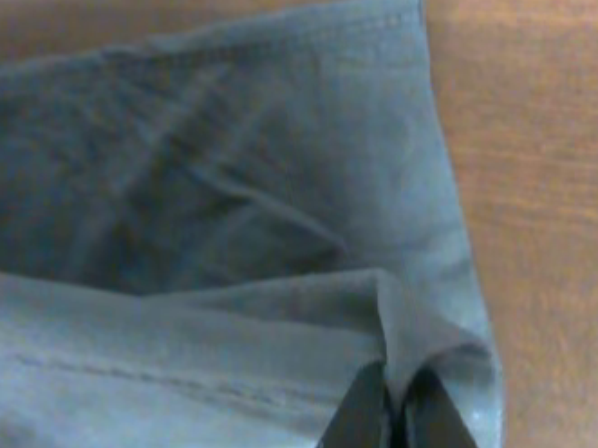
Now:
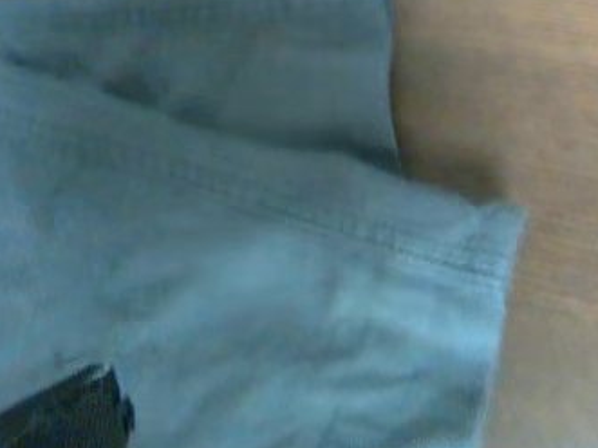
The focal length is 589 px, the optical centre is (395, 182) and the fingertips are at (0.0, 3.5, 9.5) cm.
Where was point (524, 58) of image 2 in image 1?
[537, 28]
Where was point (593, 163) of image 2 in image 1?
out of view
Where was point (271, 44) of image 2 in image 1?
[334, 65]
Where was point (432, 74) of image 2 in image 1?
[465, 48]
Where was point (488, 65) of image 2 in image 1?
[508, 36]
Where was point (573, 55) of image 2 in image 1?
[575, 22]
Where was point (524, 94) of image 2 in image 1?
[538, 56]
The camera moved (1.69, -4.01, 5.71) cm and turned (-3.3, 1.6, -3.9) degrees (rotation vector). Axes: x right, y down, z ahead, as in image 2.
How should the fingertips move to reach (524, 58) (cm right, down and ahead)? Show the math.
Match in image 1: (537, 28)
Lens distortion: small
Without the rotation = (537, 28) rotated by (3.3, -1.6, 3.9) degrees = (533, 2)
Disparity in y = 2 - 58 = -56 px
Pixels from centre = 2 - 182 = -180 px
Depth = (focal length * move down - pixels from centre * move ahead) / disparity = (589 * (-4.01) - (-180) * 5.71) / (-56) = (-2361.89 - (-1027.8)) / (-56) = -1334.09 / (-56) = 23.8 cm
Right of the camera = (x - centre x) * depth / focal length = (524 - 395) * 23.8 / 589 = 5.2 cm
Down from the camera = (y - centre y) * depth / focal length = (58 - 182) * 23.8 / 589 = -5.0 cm
Offset = (right, down, depth) - fingertips = (5.2, -5.0, 23.8) - (0.0, 3.5, 9.5) = (5.2, -8.5, 14.3) cm
Is that point where the fingertips would close? no
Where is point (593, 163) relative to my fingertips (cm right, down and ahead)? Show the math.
Match in image 1: out of view, so can't triangulate
Depth by eye ~ 22.2 cm
Right of the camera = (x - centre x) * depth / focal length = (593 - 395) * 22.2 / 589 = 7.5 cm
Down from the camera = (y - centre y) * depth / focal length = (163 - 182) * 22.2 / 589 = -0.7 cm
Offset = (right, down, depth) - fingertips = (7.5, -0.7, 22.2) - (0.0, 3.5, 9.5) = (7.5, -4.2, 12.7) cm
Is that point where the fingertips would close? no
